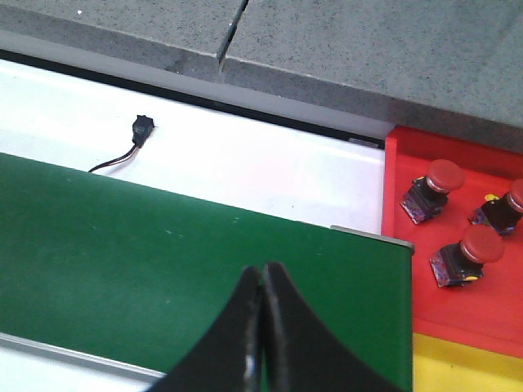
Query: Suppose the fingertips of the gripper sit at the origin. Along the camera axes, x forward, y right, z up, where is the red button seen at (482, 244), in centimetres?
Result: (24.9, 19.7, -2.0)
